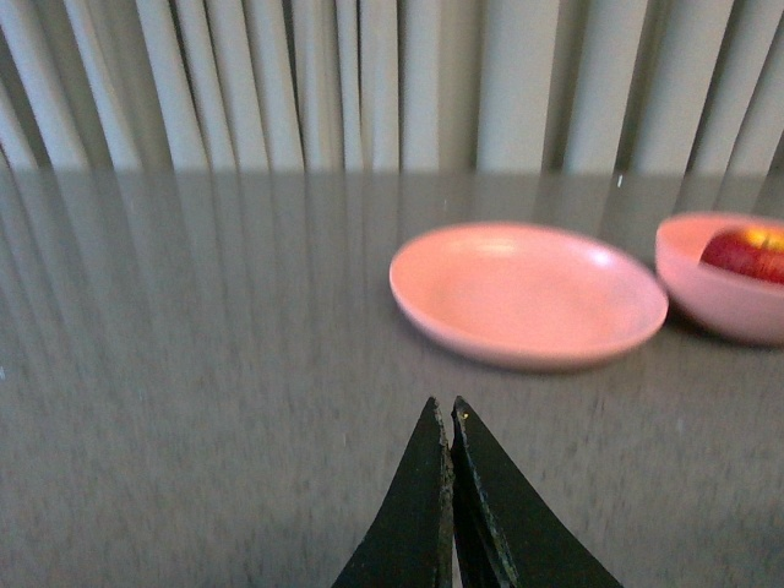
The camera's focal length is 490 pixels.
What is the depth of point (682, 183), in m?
0.675
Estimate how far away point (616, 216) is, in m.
0.561
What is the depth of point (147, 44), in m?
0.634
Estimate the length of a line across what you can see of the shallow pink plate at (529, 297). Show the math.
Real size ≈ 18.2 cm
Edge pixels: (392, 288), (666, 305)
Apparent size = √((666 − 392)² + (305 − 288)²) = 275 px
